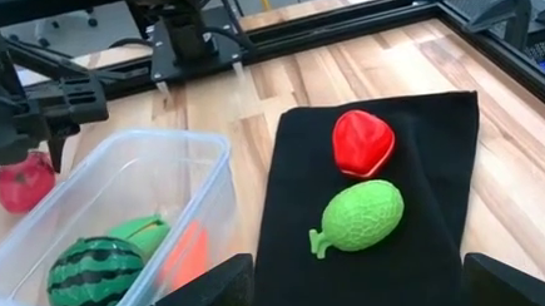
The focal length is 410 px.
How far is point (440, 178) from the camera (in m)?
0.37
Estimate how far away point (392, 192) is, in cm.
32.2
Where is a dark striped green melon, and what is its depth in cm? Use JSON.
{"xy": [94, 272], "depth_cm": 25.3}
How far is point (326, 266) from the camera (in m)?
0.32
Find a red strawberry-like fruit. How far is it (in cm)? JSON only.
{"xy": [363, 139], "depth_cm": 36.6}
